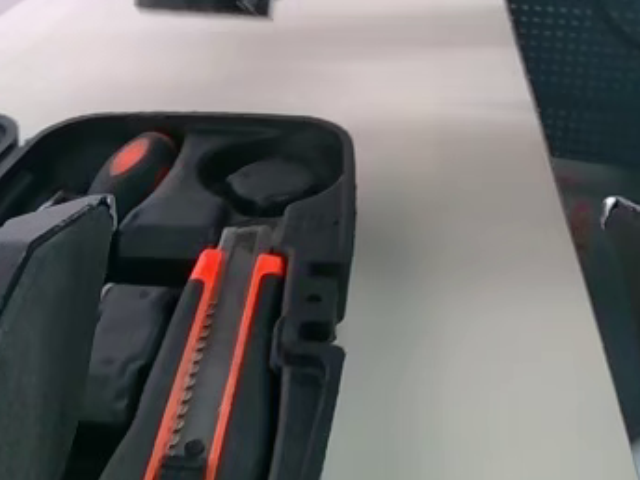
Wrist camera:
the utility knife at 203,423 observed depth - 18.8cm
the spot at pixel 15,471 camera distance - 7.0cm
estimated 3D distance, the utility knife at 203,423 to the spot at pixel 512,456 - 8.1cm
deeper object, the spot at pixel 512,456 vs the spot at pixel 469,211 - the spot at pixel 469,211
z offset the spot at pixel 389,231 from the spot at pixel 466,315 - 4.3cm
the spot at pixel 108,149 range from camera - 31.5cm
